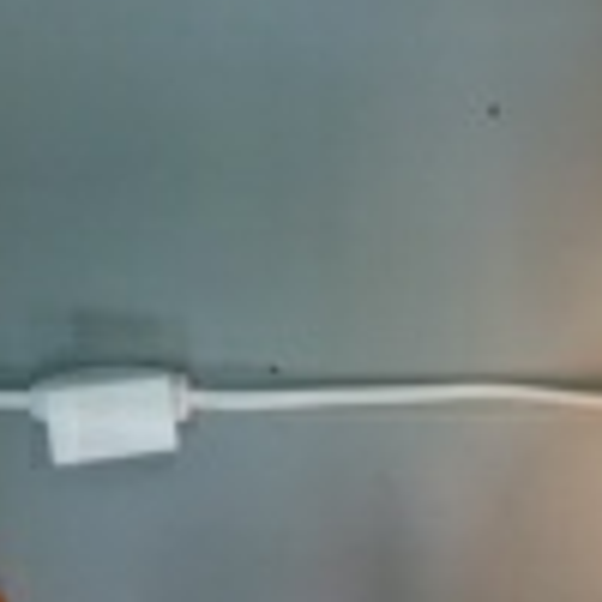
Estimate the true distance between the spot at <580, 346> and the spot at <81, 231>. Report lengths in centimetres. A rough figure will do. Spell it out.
Nineteen centimetres.
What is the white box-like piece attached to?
A white cable
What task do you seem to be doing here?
Can't tell; perhaps inspecting or handling a cable
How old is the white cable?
Can't tell from the photo
